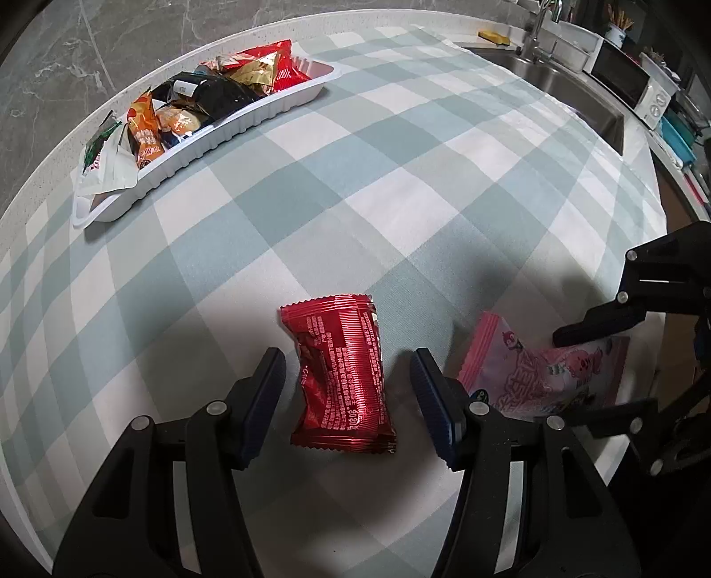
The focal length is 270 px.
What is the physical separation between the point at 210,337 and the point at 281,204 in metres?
0.098

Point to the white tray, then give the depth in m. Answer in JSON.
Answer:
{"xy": [267, 116], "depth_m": 0.221}

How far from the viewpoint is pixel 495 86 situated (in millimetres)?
299

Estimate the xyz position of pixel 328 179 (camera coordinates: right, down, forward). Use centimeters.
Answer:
(-1.5, -7.6, 18.5)

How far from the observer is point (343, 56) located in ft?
1.043

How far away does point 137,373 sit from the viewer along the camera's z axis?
127 mm

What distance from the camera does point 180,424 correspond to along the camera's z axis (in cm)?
6.7

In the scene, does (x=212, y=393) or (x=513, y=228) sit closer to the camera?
(x=212, y=393)

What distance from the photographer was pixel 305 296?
0.148 metres

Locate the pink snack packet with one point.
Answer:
[533,369]

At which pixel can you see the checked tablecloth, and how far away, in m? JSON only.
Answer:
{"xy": [400, 178], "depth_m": 0.184}

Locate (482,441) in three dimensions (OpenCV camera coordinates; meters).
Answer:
(0.036, 0.042, 0.058)

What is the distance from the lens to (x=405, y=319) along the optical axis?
14.1 centimetres

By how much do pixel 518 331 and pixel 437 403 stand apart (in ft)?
0.293

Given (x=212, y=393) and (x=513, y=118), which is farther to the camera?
(x=513, y=118)

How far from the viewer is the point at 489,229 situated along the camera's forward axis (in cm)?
16.5

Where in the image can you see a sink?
(573, 94)

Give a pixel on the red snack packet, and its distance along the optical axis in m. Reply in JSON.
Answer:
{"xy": [342, 369], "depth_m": 0.113}

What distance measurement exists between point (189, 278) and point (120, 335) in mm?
69

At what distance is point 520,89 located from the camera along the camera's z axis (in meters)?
0.312

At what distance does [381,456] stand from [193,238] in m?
0.177

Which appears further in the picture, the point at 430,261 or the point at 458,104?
the point at 458,104
